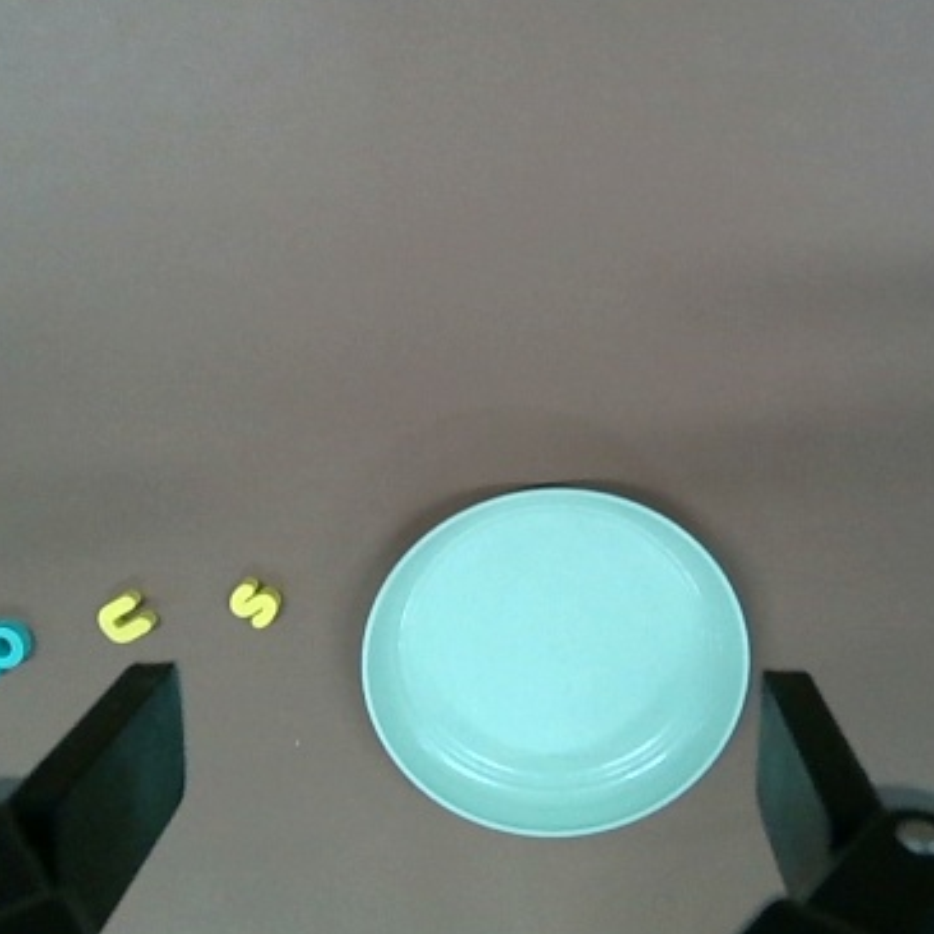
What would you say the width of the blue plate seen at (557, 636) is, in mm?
Approximately 198 mm.

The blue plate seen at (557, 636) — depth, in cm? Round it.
Approximately 52 cm.

